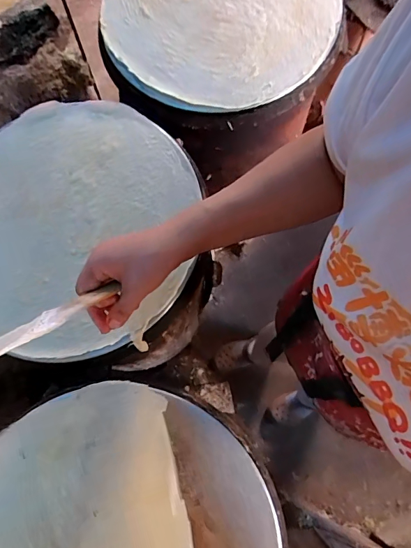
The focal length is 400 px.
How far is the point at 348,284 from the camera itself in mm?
315

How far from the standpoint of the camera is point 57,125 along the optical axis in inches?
23.26

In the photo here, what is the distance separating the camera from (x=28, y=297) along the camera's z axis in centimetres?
51.4

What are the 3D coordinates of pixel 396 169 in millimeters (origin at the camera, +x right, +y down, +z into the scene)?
(116, -61, 259)

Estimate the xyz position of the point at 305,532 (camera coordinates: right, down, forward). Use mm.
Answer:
(219, 570, 827)

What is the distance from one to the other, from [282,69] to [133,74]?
0.229 meters

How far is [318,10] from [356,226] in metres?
0.519

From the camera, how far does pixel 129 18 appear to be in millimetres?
679

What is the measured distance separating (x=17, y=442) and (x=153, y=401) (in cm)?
17.8

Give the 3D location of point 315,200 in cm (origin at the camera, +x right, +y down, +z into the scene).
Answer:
(10.8, -7.0, 41.3)

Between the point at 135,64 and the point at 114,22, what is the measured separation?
0.087 metres

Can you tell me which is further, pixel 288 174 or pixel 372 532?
pixel 372 532

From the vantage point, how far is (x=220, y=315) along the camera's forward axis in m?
1.347

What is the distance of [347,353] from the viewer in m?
0.330

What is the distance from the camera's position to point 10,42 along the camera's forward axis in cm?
92.5

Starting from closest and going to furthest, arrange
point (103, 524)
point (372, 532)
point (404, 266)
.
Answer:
1. point (404, 266)
2. point (103, 524)
3. point (372, 532)

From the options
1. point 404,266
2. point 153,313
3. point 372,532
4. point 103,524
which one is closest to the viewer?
point 404,266

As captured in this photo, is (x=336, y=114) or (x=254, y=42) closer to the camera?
(x=336, y=114)

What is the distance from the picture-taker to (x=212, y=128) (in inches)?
25.69

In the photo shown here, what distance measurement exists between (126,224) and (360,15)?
65.1 cm

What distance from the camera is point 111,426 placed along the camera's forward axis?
1.477ft

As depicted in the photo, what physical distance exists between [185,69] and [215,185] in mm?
229
